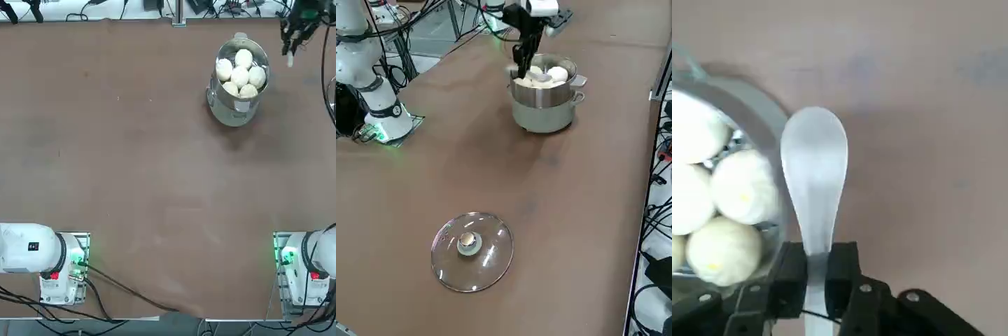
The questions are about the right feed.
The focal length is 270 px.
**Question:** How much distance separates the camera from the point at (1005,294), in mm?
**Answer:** 553 mm

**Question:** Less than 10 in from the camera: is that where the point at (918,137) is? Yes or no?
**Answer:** no

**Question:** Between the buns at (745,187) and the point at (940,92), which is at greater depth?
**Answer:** the point at (940,92)

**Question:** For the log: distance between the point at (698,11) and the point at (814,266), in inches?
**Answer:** 15.5 in

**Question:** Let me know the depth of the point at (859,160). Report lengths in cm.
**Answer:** 44.4 cm

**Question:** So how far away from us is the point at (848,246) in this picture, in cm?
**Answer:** 13.6 cm

